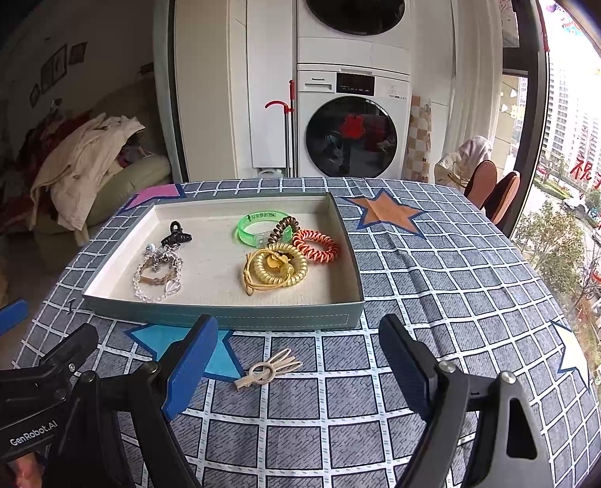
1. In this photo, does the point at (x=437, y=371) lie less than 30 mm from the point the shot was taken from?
No
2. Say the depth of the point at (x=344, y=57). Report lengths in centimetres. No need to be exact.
It's roughly 94 cm from the lens.
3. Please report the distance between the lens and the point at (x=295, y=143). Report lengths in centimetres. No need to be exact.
About 109 cm from the camera.
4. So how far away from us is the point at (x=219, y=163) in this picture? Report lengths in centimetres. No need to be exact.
About 104 cm.
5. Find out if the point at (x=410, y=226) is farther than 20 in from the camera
No
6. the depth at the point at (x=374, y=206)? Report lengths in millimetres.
397 mm, roughly.
